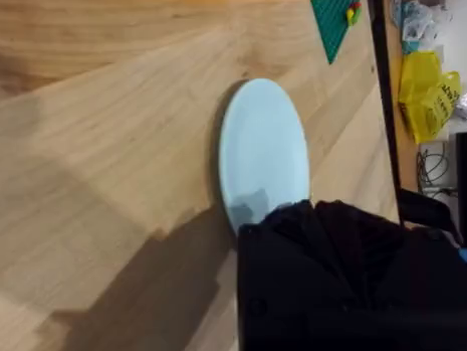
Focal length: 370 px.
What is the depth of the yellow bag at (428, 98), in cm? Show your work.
Physical size ~ 37.6 cm
Endpoints: (424, 141), (434, 54)
Size in pixels = sqrt((434 - 424)**2 + (141 - 54)**2) = 88 px
Distance = focal length * physical size / size in pixels = 370 * 37.6 / 88 = 158.1 cm
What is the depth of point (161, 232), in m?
0.164
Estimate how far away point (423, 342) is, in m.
0.101
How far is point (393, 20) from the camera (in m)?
1.568
